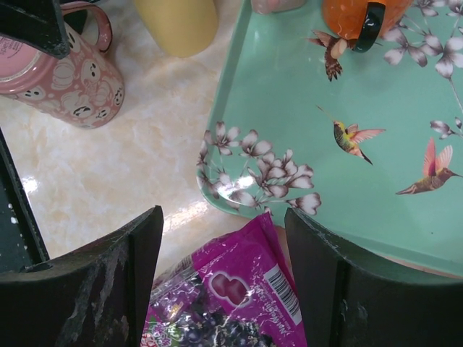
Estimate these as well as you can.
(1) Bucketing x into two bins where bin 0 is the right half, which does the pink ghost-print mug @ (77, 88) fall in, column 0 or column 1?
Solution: column 1
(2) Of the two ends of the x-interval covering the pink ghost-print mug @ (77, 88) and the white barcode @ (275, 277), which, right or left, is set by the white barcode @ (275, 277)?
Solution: right
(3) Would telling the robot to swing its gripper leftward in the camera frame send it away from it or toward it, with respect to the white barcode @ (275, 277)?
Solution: away from it
